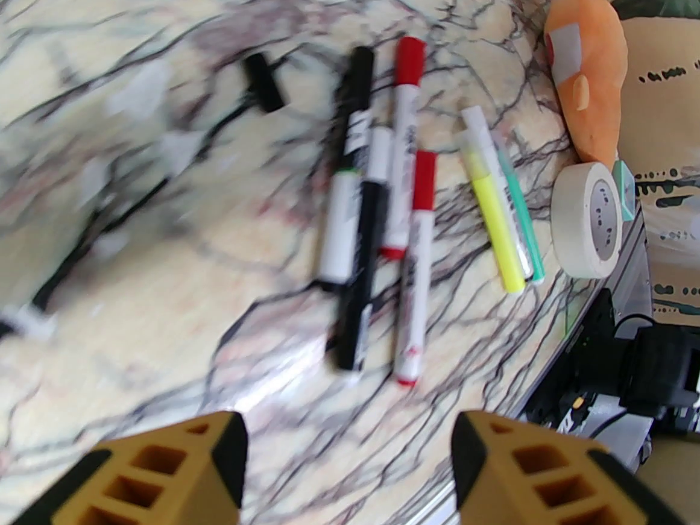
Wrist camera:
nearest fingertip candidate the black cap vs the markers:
The markers.
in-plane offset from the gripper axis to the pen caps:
Right: 5.2 centimeters, then up: 7.2 centimeters.
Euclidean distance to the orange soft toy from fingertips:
37.4 centimeters.
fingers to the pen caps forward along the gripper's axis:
19.9 centimeters.
